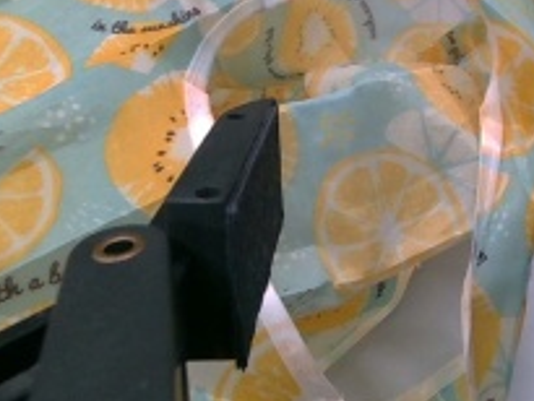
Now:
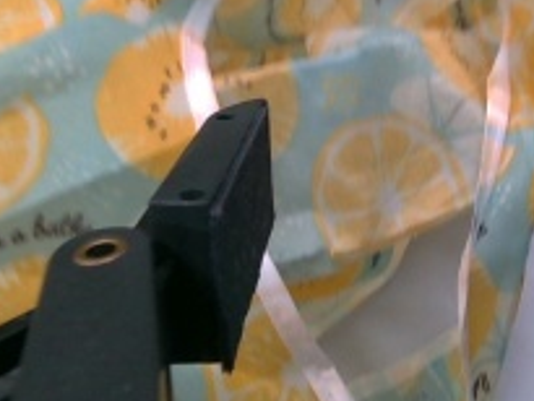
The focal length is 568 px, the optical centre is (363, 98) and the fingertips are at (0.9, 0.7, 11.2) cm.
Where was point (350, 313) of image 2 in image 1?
[357, 345]
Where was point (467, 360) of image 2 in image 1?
[474, 386]
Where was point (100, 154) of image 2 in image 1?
[111, 201]
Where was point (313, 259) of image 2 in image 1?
[318, 291]
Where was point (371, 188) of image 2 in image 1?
[371, 220]
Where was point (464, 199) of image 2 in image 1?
[463, 227]
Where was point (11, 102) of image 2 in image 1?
[26, 154]
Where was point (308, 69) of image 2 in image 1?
[305, 107]
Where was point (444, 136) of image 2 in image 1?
[440, 167]
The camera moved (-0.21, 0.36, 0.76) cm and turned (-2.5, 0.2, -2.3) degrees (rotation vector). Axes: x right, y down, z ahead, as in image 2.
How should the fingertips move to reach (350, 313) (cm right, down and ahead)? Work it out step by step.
Same point in image 1: (357, 345)
Lens distortion: small
Without the rotation = (357, 345) rotated by (2.5, -0.2, 2.3) degrees = (346, 316)
Disparity in x = 346 - 350 = -4 px, too small to triangulate
Estimated depth ~ 21.7 cm
Right of the camera = (x - centre x) * depth / focal length = (350 - 363) * 21.7 / 568 = -0.5 cm
Down from the camera = (y - centre y) * depth / focal length = (313 - 98) * 21.7 / 568 = 8.2 cm
Offset = (right, down, depth) - fingertips = (-0.5, 8.2, 21.7) - (0.9, 0.7, 11.2) = (-1.4, 7.5, 10.5) cm
Between the fingers? no
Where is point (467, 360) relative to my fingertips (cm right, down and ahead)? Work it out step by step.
Same point in image 1: (474, 386)
Lens distortion: small, but the point shifts too little to triangulate reliably
Estimated depth ~ 16.8 cm
Right of the camera = (x - centre x) * depth / focal length = (467 - 363) * 16.8 / 568 = 3.1 cm
Down from the camera = (y - centre y) * depth / focal length = (360 - 98) * 16.8 / 568 = 7.7 cm
Offset = (right, down, depth) - fingertips = (3.1, 7.7, 16.8) - (0.9, 0.7, 11.2) = (2.2, 7.0, 5.6) cm
Between the fingers? no
